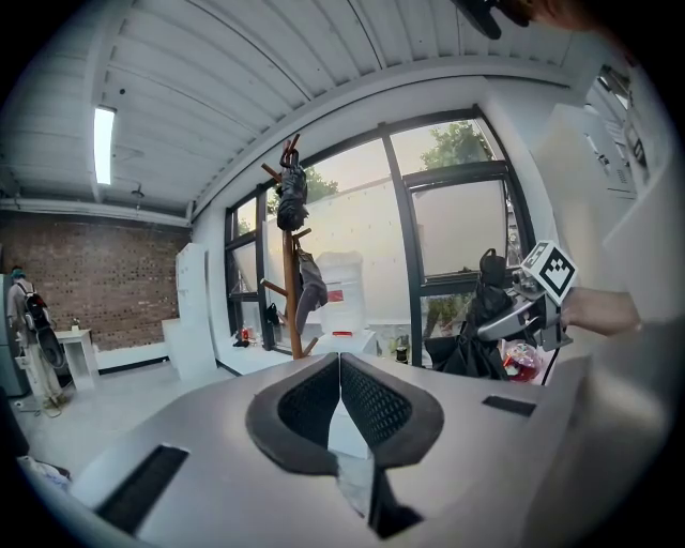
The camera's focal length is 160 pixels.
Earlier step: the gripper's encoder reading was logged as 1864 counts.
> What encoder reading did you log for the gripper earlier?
The logged reading was 1864 counts.
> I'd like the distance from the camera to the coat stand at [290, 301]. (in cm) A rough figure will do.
47 centimetres
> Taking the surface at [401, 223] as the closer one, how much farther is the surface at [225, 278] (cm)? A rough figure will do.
116 centimetres
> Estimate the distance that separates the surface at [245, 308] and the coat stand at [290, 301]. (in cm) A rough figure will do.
224 centimetres
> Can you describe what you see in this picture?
I see a room with a brick wall, large dark-framed windows and a wooden coat stand with things hanging on it, with my gripper in the foreground and another device with a black-and-white marker cube on the right.
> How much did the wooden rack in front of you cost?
I can't tell its price from the photo.
